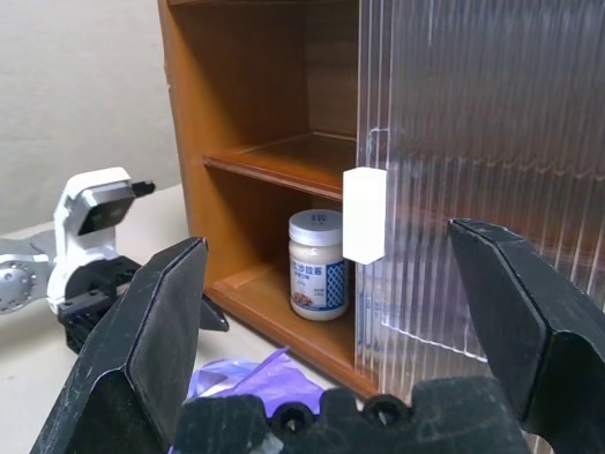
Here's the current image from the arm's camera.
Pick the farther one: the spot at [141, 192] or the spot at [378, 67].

spot at [141, 192]

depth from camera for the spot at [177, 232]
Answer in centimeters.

57

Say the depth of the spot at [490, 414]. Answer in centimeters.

6

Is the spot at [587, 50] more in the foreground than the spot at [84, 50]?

yes

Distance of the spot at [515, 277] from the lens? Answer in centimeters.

8

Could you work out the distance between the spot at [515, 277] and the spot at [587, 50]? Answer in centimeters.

16

